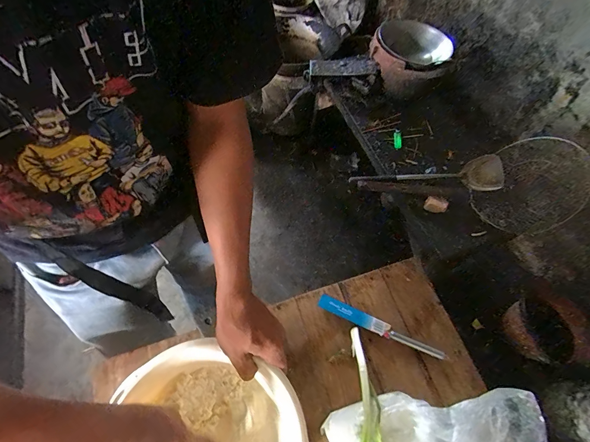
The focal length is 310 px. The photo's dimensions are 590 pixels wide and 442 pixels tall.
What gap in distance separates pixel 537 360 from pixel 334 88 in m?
1.32

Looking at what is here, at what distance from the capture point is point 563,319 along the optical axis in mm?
1148

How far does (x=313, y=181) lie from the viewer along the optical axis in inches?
61.23

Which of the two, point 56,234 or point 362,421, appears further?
point 362,421

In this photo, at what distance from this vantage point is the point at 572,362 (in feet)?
3.69

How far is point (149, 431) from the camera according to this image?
0.34m

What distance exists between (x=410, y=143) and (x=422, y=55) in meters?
0.39

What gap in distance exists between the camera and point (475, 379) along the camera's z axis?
0.51 metres

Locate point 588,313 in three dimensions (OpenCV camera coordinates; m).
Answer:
(1.024, 0.322, 1.090)

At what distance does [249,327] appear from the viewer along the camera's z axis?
15.57 inches

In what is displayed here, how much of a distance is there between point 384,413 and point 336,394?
8.3cm

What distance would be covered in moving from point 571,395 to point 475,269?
0.51 m

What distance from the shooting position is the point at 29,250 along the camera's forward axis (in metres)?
0.43

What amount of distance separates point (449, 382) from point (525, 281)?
0.97 meters

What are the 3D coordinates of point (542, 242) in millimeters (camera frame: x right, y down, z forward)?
(956, 84, 1209)

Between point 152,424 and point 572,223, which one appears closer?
point 152,424

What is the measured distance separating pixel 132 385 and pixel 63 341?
42.49 inches

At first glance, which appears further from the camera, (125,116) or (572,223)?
(572,223)

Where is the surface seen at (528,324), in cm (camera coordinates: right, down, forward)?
(91.8, 40.5, 122.8)

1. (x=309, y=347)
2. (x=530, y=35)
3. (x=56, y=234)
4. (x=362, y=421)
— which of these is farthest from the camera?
(x=530, y=35)

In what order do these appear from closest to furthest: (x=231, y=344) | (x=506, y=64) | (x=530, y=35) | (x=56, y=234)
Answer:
(x=56, y=234)
(x=231, y=344)
(x=530, y=35)
(x=506, y=64)

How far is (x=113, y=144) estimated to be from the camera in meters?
0.27

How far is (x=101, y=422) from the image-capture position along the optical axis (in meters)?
0.33
